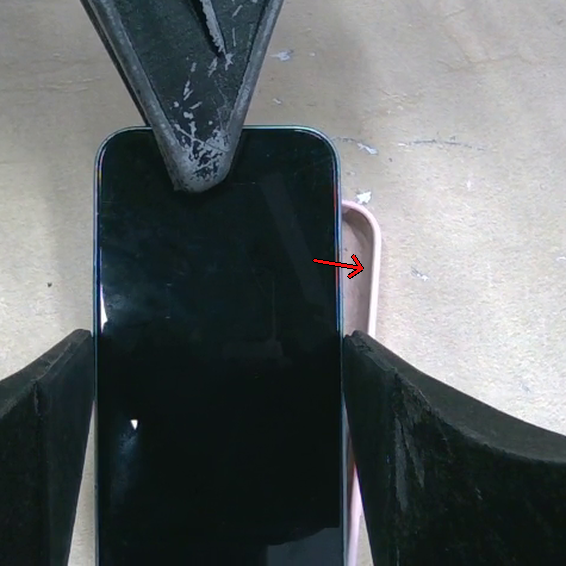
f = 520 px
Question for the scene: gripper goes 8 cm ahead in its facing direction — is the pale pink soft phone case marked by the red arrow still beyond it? No
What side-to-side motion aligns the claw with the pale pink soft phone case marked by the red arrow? 5.2 cm right
